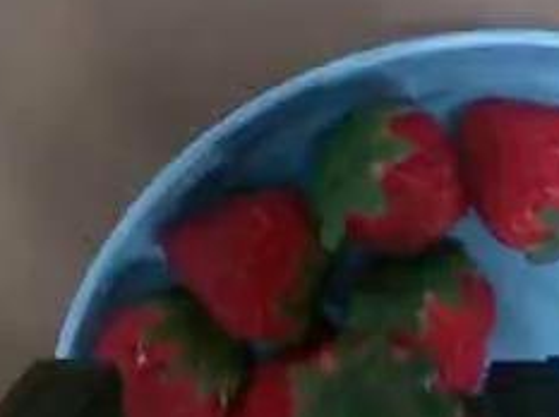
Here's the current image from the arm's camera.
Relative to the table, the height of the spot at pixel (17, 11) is 0 centimeters.
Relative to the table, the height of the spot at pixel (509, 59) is 2 centimeters.
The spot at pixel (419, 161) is 3 centimeters above the table.
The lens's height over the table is 21 centimeters.
